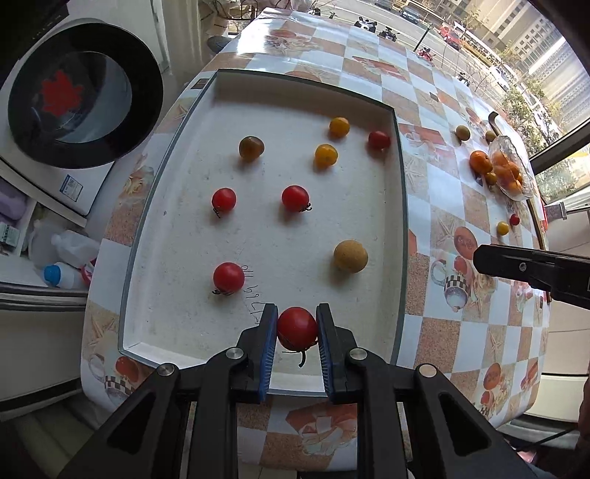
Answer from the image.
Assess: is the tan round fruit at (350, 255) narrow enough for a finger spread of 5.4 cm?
yes
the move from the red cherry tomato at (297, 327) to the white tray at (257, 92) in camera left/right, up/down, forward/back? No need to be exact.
left 5 cm, up 22 cm, forward 10 cm
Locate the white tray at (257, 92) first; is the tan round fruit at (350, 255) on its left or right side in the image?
right
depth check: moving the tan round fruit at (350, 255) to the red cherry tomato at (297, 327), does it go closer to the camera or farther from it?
closer
